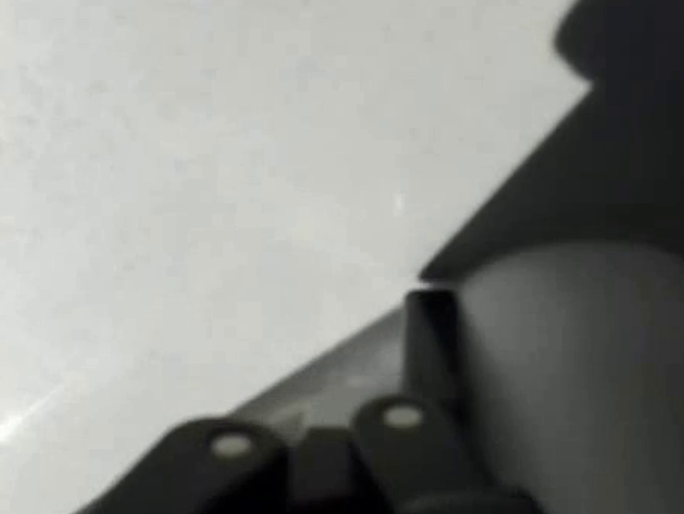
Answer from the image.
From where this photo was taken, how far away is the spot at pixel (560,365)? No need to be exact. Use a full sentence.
The spot at pixel (560,365) sits 6 inches from the camera.

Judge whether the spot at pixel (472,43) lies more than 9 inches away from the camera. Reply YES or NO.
NO.

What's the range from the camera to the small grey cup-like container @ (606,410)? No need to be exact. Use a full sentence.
The distance between the lens and the small grey cup-like container @ (606,410) is 5 inches.

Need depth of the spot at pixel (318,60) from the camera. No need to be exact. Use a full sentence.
The camera depth at the spot at pixel (318,60) is 5 inches.

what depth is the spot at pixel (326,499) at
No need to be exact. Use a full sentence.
Relative to the camera, the spot at pixel (326,499) sits at a depth of 5 inches.

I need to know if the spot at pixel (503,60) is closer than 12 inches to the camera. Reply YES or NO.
YES.

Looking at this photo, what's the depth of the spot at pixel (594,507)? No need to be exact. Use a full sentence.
Looking through the camera, the spot at pixel (594,507) is about 5 inches away.

